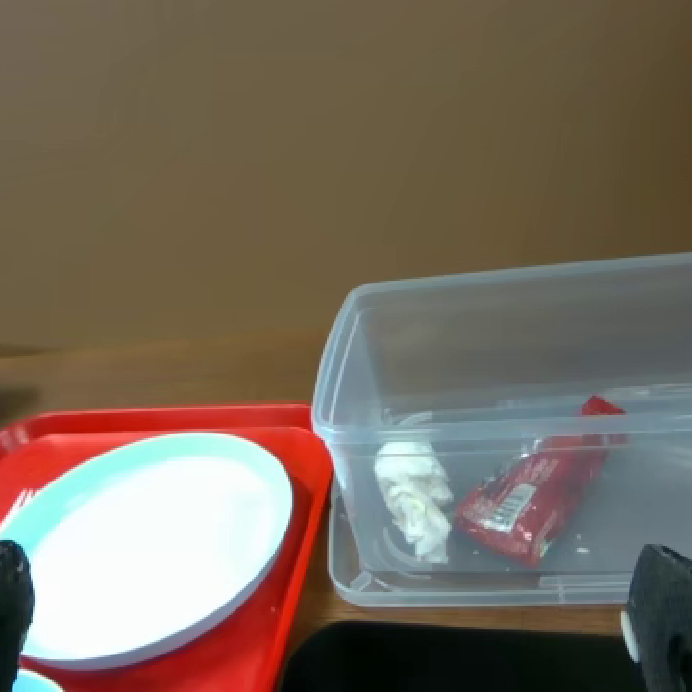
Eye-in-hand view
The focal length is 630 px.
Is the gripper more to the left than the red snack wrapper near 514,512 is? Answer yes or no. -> yes
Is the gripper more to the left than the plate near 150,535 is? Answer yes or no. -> no
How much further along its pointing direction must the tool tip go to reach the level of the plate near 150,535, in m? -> 0.23 m
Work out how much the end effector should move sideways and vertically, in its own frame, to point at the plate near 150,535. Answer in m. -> 0.11 m left, 0.20 m down
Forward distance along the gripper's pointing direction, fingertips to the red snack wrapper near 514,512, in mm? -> 158 mm
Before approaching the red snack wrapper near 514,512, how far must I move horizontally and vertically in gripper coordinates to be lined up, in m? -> 0.08 m right, 0.12 m down
